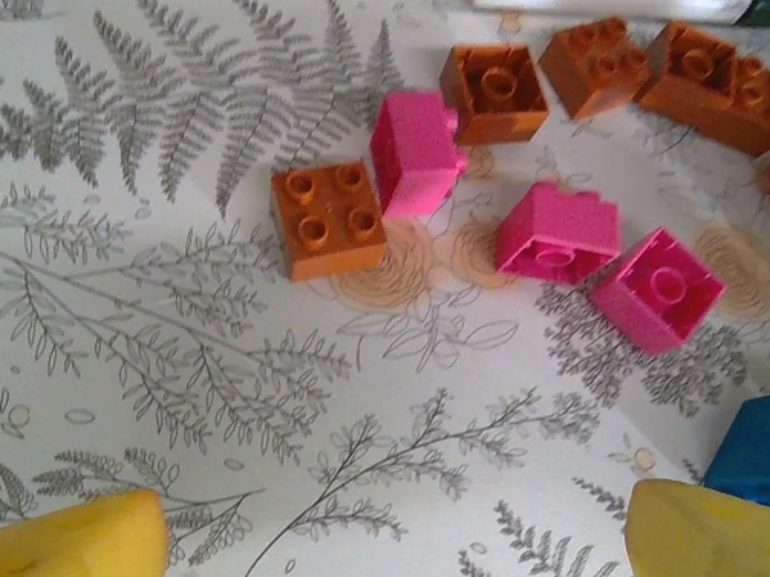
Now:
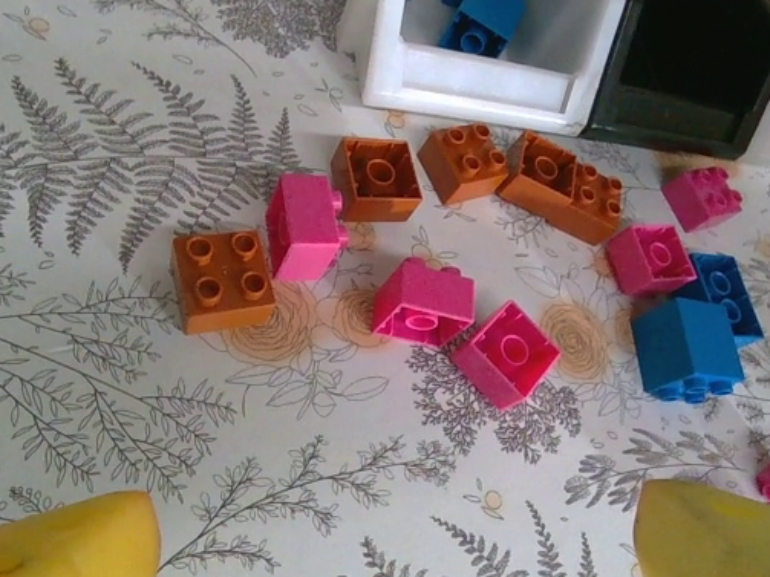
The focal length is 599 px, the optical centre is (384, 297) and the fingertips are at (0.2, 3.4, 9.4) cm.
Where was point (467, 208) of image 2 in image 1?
[600, 122]
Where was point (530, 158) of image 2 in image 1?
[677, 54]
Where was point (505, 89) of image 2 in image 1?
out of view
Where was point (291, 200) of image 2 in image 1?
[399, 124]
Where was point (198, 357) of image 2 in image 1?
[306, 306]
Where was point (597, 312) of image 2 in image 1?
[762, 238]
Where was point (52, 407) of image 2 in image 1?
[159, 365]
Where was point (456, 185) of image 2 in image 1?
[588, 95]
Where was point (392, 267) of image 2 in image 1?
[518, 194]
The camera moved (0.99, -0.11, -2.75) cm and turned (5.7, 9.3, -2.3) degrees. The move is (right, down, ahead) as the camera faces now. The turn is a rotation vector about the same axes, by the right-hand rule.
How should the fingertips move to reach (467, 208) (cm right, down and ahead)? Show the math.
Match in image 1: (600, 122)
Lens distortion: small
Corrected for the turn = (600, 122) rotated by (-5.7, -9.3, 2.3) degrees = (497, 198)
Disparity in x = 497 - 467 = 30 px
Pixels from centre = 497 - 384 = 113 px
Depth = (focal length · move right - pixels from centre · move ahead) / disparity = (599 · 0.99 - 113 · (-2.75)) / 30 = (593.01 - (-310.75)) / 30 = 903.76 / 30 = 30.1 cm
Right of the camera = (x - centre x) · depth / focal length = (467 - 384) · 30.1 / 599 = 4.2 cm
Down from the camera = (y - centre y) · depth / focal length = (208 - 297) · 30.1 / 599 = -4.5 cm
From the fingertips = (right, down, depth) - fingertips = (4.2, -4.5, 30.1) - (0.2, 3.4, 9.4) = (4.0, -7.9, 20.7) cm
Is that point where the fingertips would close? no
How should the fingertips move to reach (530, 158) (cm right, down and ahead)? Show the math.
Match in image 1: (677, 54)
Lens distortion: small
Corrected for the turn = (677, 54) rotated by (-5.7, -9.3, 2.3) degrees = (565, 142)
Disparity in x = 565 - 530 = 35 px
Pixels from centre = 565 - 384 = 181 px
Depth = (focal length · move right - pixels from centre · move ahead) / disparity = (599 · 0.99 - 181 · (-2.75)) / 35 = (593.01 - (-497.75)) / 35 = 1090.76 / 35 = 31.2 cm
Right of the camera = (x - centre x) · depth / focal length = (530 - 384) · 31.2 / 599 = 7.6 cm
Down from the camera = (y - centre y) · depth / focal length = (158 - 297) · 31.2 / 599 = -7.2 cm
From the fingertips = (right, down, depth) - fingertips = (7.6, -7.2, 31.2) - (0.2, 3.4, 9.4) = (7.4, -10.6, 21.8) cm
Is that point where the fingertips would close? no
